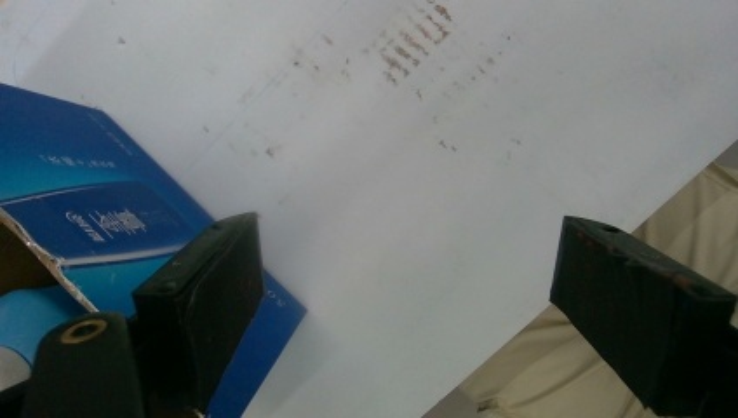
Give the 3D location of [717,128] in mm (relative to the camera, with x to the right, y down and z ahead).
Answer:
(294, -69, 317)

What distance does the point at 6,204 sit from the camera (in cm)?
17.5

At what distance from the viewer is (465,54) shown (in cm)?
31.2

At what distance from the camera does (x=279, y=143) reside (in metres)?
0.317

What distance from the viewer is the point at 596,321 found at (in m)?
0.084

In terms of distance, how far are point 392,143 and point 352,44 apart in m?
0.088

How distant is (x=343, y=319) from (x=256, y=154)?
6.32 inches

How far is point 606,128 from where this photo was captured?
1.037 ft

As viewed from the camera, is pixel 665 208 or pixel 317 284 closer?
pixel 317 284

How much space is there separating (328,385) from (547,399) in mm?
288

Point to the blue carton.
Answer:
(96,216)

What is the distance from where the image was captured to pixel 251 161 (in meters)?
0.318

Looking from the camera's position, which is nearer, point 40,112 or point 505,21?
point 40,112

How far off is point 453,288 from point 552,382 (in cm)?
24.6

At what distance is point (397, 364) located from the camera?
335mm

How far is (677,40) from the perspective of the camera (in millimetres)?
311

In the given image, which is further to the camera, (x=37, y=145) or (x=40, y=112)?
(x=40, y=112)

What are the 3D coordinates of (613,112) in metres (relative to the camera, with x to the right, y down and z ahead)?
(0.205, -0.082, 0.315)
